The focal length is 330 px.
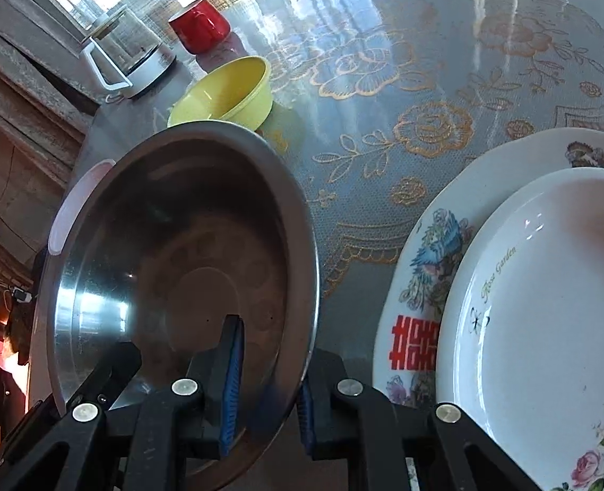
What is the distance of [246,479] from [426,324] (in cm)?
12.2

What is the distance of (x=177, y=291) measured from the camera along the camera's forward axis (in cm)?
16.8

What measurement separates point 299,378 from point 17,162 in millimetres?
1526

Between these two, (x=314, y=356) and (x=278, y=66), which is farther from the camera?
(x=278, y=66)

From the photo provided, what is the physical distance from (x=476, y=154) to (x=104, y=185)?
0.713ft

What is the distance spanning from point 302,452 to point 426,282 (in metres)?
0.10

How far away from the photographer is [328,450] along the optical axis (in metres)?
0.07

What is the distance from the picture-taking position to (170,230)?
0.17m

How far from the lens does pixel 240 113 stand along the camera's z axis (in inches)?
9.54

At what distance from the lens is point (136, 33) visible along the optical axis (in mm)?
454

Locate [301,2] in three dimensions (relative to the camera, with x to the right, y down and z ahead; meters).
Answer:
(0.012, -0.402, 0.432)

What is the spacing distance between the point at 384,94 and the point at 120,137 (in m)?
0.42

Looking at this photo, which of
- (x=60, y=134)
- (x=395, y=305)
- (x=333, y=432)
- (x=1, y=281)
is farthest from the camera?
(x=1, y=281)

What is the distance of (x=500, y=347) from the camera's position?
0.362 ft

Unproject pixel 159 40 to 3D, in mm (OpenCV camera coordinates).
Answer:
(-264, -397, 493)

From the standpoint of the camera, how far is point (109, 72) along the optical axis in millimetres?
440

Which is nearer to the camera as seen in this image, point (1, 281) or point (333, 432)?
point (333, 432)

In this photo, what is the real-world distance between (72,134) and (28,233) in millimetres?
720

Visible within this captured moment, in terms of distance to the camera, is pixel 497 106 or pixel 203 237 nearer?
pixel 203 237

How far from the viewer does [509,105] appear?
18.0cm

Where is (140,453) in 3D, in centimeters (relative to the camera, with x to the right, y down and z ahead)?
(-3.2, 4.3, 5.1)

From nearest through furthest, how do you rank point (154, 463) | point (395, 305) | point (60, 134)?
point (154, 463)
point (395, 305)
point (60, 134)

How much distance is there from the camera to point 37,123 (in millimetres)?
797
